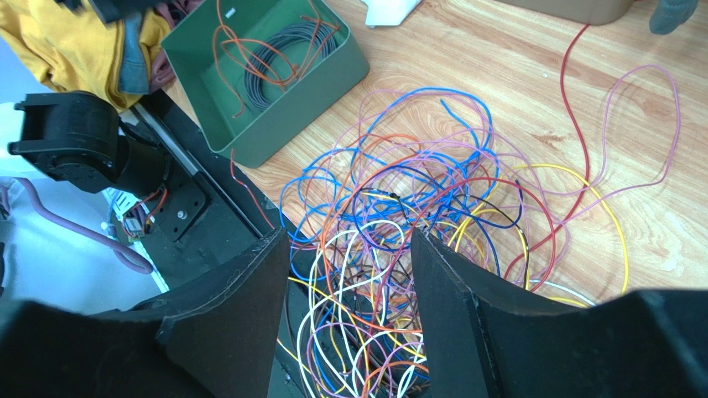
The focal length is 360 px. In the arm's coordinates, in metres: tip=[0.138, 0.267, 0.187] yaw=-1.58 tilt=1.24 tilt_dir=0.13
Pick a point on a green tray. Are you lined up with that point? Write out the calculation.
Green tray: pixel (254, 133)
Where the gripper would land, going straight down: (430, 278)
Gap right in the picture ~ -0.155 m
Gap up in the picture ~ 0.147 m
Picture right, in the arm's axes = (cos(yaw), sin(yaw)) = (cos(-1.58), sin(-1.58)) = (-0.009, -1.000)
Picture up, in the arm's axes = (-sin(yaw), cos(yaw)) = (1.000, -0.009)
Move = gap right * picture right + gap up * picture up = -0.155 * (-0.009, -1.000) + 0.147 * (1.000, -0.009) = (0.148, 0.154) m
Target = tip + move = (0.138, 0.267) + (0.148, 0.154) = (0.286, 0.421) m
Distance to move = sqrt(0.148**2 + 0.154**2) = 0.214 m
Lined up (within 0.02 m)? 0.214 >= 0.02, so no
